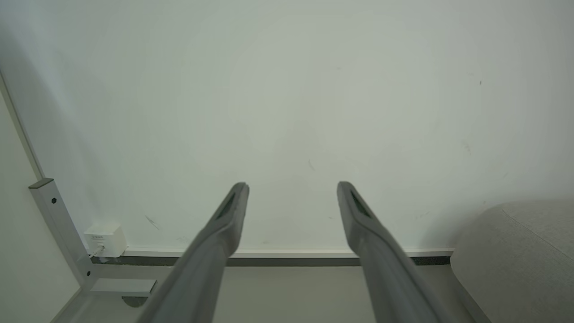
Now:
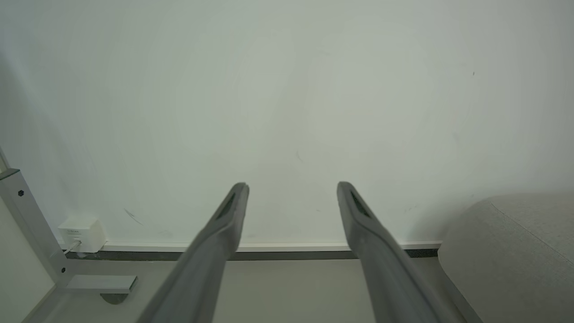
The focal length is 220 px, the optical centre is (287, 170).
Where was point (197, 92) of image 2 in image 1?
[215, 106]
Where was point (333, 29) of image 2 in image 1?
[342, 46]
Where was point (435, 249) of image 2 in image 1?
[447, 257]
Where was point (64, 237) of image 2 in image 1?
[88, 243]
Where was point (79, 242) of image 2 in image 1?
[102, 247]
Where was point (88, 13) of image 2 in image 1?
[116, 36]
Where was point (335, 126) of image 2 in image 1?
[345, 136]
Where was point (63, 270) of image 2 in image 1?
[88, 273]
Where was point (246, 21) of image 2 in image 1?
[260, 41]
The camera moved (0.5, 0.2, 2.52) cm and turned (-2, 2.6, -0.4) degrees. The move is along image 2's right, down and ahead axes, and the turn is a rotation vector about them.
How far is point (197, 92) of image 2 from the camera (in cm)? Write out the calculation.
Same point in image 1: (215, 106)
Lens distortion: small
With the camera's turn undone = (215, 106) rotated by (2, -2.6, 0.4) degrees = (203, 96)
Disparity in x = 203 - 197 = 6 px, too small to triangulate
Depth by eye ≈ 48.7 cm
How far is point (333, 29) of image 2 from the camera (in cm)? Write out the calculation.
Same point in image 1: (342, 46)
Lens distortion: small
With the camera's turn undone = (342, 46) rotated by (2, -2.6, 0.4) degrees = (333, 37)
Disparity in y = 37 - 29 = 8 px, too small to triangulate
Depth by eye ≈ 44.9 cm
